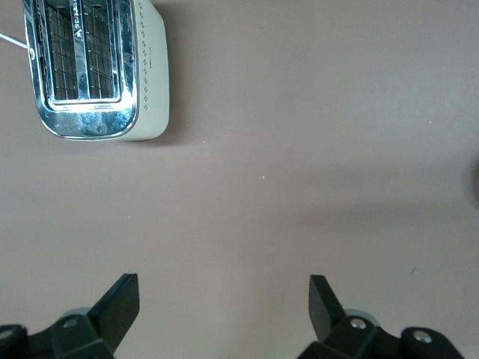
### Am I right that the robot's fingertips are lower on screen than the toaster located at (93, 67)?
yes

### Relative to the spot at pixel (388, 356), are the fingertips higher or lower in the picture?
higher

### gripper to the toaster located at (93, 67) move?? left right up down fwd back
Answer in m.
left by 0.206m, up by 0.207m, forward by 0.275m

